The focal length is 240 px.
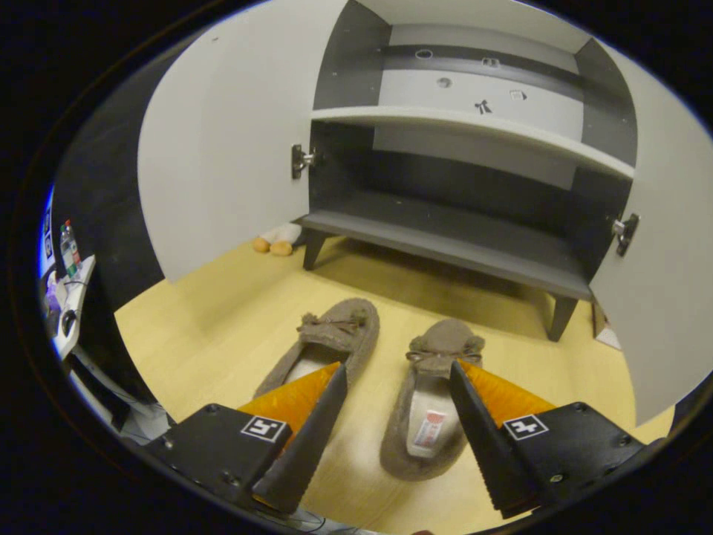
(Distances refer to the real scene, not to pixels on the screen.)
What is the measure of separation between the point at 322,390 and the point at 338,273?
0.325m

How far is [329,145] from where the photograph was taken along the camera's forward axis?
14.22 inches

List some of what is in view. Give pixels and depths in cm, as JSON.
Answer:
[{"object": "grey-and-white shoe cabinet", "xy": [435, 238], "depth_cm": 30.2}, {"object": "pale wood floor", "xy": [213, 327], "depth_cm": 29.9}]

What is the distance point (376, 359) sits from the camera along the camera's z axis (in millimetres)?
263

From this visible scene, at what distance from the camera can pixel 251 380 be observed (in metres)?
0.230

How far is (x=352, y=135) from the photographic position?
0.406 m

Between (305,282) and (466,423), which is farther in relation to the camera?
(305,282)

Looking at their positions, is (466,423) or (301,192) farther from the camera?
(301,192)

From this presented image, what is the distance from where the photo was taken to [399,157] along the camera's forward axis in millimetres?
480

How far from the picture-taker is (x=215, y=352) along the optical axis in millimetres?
259

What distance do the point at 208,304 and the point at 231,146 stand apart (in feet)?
0.911

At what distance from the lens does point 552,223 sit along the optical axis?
368 millimetres

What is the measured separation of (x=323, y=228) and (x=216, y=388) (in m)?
0.288

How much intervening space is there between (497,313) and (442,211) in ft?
0.768

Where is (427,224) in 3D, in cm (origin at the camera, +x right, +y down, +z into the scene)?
(10.7, -7.6, 34.7)

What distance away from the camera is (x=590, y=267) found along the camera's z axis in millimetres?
210

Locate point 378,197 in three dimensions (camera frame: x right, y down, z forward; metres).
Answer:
(0.043, -0.167, 0.479)

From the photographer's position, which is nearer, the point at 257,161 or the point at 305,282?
the point at 257,161
